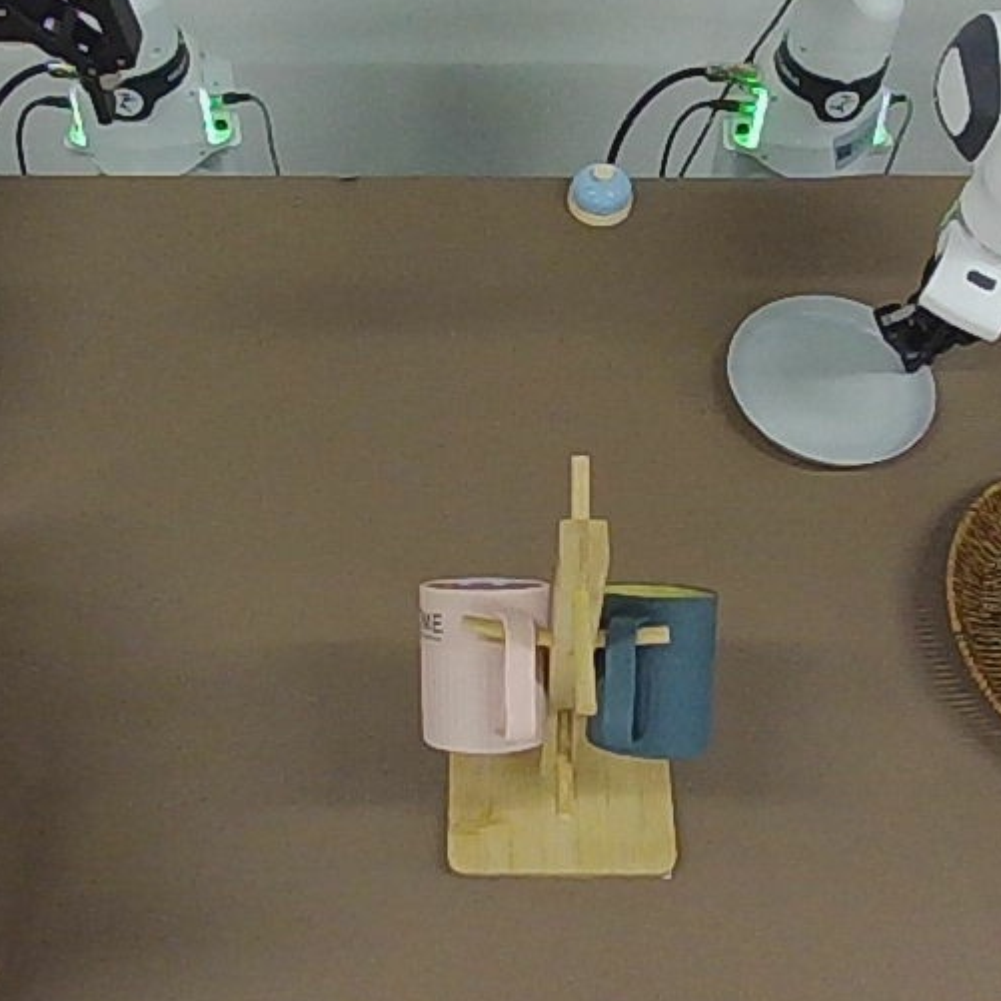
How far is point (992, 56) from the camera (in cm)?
87.0
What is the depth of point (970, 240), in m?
0.917
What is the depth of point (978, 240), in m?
0.909
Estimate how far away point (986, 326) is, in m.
0.907
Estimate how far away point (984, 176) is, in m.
0.886
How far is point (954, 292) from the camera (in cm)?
91.3
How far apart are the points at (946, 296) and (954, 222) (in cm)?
6.1
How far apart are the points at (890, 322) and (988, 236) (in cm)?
14.7
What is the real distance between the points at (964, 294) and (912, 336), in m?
0.167
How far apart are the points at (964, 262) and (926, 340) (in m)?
0.149
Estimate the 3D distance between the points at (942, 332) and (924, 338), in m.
0.028
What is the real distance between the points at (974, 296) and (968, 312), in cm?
1.3
